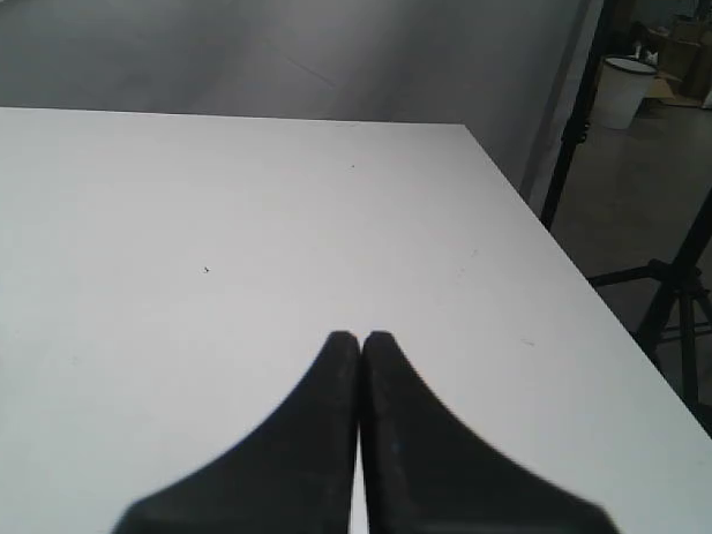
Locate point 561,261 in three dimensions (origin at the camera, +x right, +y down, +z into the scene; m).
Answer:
(0.163, -0.005, 0.453)

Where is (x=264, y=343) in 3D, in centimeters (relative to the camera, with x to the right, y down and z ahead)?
(-5.5, 4.6, 34.3)

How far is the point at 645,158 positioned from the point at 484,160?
2.444 metres

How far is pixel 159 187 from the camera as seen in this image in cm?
48.0

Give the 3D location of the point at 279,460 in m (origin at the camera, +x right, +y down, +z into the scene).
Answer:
(-0.009, 0.023, 0.069)

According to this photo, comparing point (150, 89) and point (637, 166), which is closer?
point (150, 89)

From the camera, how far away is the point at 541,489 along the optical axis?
0.062 metres

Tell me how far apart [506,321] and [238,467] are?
338 millimetres

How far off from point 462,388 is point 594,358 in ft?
0.317

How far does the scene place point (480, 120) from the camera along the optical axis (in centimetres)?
92.9

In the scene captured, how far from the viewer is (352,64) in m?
0.848

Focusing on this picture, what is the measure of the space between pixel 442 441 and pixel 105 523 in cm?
22.4

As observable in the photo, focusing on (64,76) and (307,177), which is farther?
(64,76)

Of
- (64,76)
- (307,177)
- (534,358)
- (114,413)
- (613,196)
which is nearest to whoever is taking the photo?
(114,413)

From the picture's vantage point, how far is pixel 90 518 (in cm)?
24.7

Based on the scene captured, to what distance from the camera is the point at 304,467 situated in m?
0.066

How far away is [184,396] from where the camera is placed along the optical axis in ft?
0.998

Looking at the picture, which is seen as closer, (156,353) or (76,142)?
(156,353)

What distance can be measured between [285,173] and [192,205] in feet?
0.328

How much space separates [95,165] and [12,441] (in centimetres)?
29.2

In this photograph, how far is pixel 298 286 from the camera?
390 mm

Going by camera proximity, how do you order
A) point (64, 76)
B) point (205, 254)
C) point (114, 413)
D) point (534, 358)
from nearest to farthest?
point (114, 413) < point (534, 358) < point (205, 254) < point (64, 76)

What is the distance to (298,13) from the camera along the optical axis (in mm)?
799
